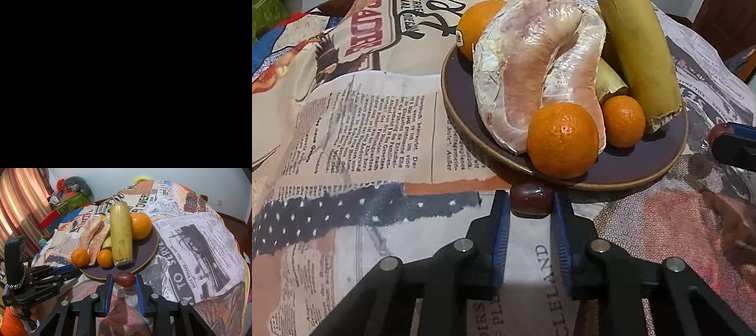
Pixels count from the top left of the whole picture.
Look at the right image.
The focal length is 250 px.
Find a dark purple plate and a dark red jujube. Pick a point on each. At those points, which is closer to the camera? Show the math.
Dark purple plate: pixel (638, 166), depth ≈ 14.2 cm
Dark red jujube: pixel (532, 200), depth ≈ 11.7 cm
Compare the depths: 11.7 < 14.2
Closer to the camera: dark red jujube
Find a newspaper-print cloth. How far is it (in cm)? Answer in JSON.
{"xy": [370, 125], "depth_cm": 13.6}
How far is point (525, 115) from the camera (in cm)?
13.1
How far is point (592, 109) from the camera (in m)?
0.142
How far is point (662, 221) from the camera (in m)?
0.126
